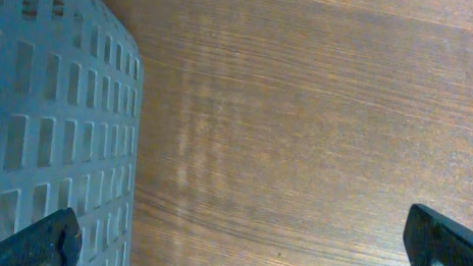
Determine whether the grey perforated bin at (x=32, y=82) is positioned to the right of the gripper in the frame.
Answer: No.
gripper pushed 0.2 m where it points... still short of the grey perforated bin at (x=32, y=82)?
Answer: No.
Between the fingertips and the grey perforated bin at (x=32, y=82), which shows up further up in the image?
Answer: The grey perforated bin at (x=32, y=82).
